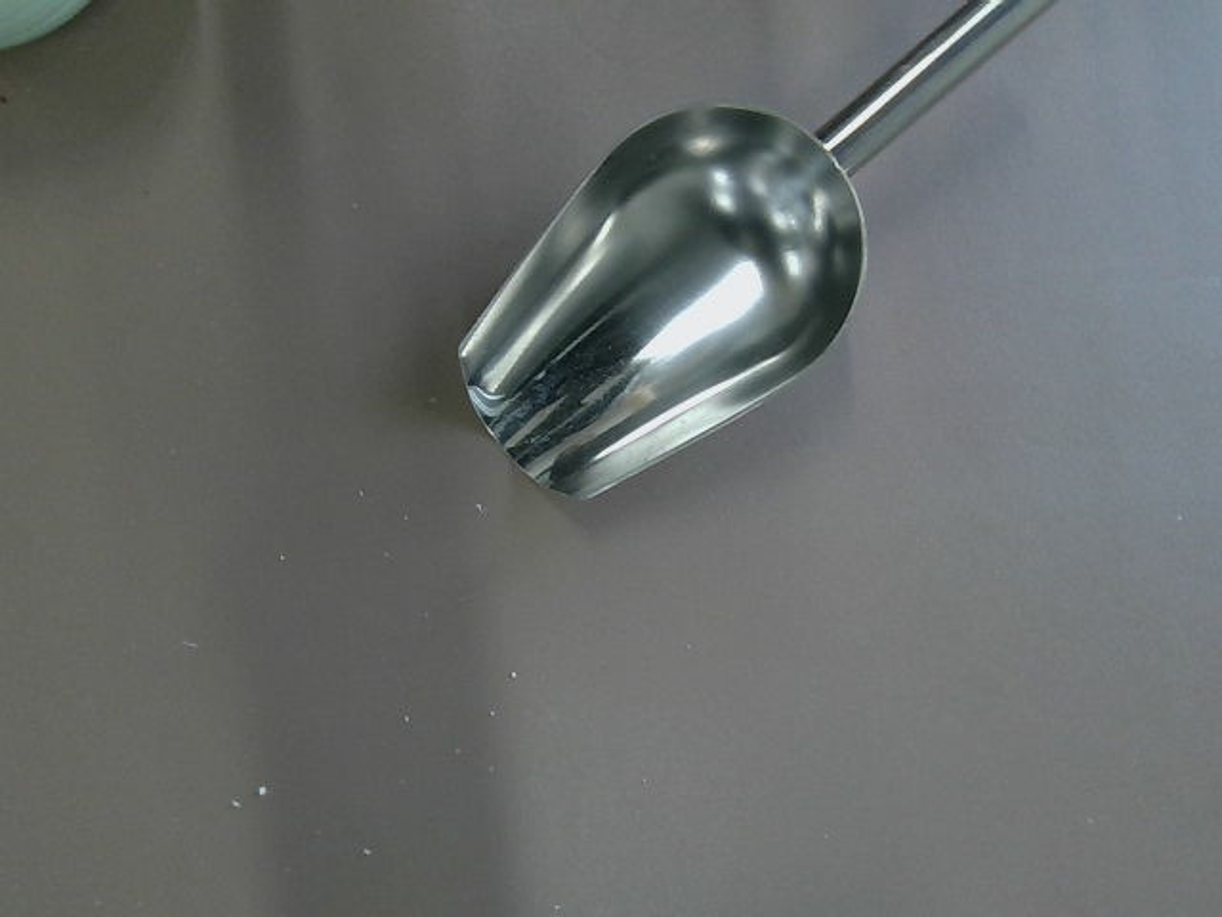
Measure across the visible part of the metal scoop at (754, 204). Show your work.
Actual size ~ 8.6 cm
Edges: (663, 118), (855, 299)
Apparent size = sqrt((855 - 663)**2 + (299 - 118)**2) = 264 px
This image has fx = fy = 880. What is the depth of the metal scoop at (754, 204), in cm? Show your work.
Distance from the camera = focal length * actual size / apparent size = 880 * 8.6 / 264 = 28.7 cm
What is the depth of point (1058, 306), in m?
0.324
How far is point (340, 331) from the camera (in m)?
0.326
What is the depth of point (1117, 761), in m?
0.324
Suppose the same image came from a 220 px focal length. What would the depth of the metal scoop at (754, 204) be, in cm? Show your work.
Distance from the camera = focal length * actual size / apparent size = 220 * 8.6 / 264 = 7.2 cm
